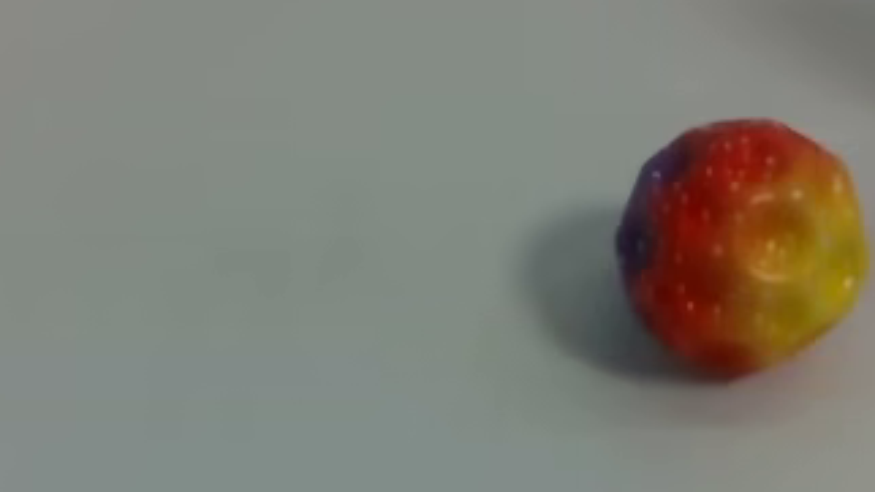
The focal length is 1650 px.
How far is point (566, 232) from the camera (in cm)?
50.6
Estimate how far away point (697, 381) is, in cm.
46.4
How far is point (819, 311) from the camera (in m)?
0.43
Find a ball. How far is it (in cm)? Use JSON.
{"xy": [740, 248], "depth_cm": 42.7}
